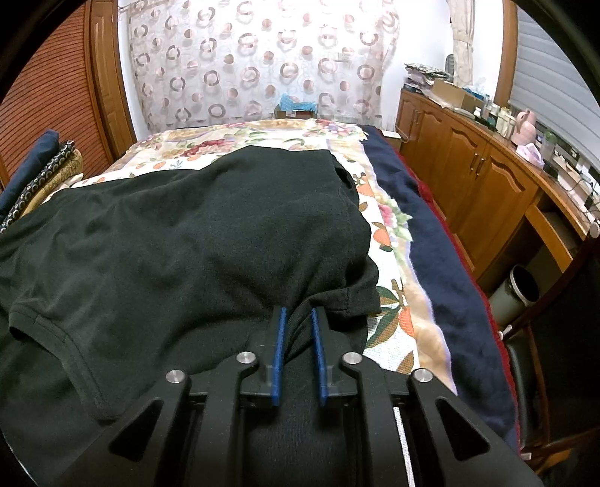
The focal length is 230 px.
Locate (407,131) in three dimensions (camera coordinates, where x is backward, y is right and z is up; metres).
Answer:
(-1.510, 0.842, 0.970)

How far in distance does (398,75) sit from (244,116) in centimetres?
130.9

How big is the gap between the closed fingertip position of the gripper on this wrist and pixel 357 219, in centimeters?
6.8

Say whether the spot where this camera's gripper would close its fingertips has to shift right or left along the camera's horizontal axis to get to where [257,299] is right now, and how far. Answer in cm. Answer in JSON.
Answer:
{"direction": "left", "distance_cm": 2.2}

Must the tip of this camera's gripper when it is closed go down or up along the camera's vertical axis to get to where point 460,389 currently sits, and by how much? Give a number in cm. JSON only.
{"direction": "down", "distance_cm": 21.5}

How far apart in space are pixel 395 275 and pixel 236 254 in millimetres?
105

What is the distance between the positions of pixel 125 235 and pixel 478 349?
0.573 metres

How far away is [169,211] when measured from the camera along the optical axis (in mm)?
159

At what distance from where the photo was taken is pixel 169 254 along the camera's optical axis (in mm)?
134

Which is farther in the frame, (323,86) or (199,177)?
(323,86)

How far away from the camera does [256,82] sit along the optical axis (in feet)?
4.710

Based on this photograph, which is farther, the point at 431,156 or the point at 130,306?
the point at 431,156

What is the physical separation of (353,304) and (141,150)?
1.414 metres

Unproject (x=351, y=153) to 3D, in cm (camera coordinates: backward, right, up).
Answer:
(-89.9, 21.5, 42.5)

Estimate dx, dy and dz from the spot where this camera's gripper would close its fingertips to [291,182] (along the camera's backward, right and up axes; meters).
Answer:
(-0.035, -0.007, 0.089)

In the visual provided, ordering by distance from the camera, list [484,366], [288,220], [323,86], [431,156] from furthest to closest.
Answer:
[323,86] → [431,156] → [484,366] → [288,220]

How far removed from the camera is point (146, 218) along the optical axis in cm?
15.4

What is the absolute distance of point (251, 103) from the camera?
1.568m

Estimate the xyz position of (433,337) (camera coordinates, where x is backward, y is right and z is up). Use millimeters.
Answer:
(-381, 258, -158)

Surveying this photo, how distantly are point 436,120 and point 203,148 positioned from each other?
1.358 m

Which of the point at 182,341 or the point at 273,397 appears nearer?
the point at 273,397

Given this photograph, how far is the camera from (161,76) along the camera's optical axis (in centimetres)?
125.6

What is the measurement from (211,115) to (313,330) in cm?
207.1

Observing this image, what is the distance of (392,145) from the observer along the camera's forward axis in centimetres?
167.6

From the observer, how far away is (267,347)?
8.0 centimetres

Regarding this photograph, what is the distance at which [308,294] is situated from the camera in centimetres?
11.6

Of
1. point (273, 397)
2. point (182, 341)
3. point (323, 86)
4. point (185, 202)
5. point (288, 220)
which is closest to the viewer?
point (273, 397)
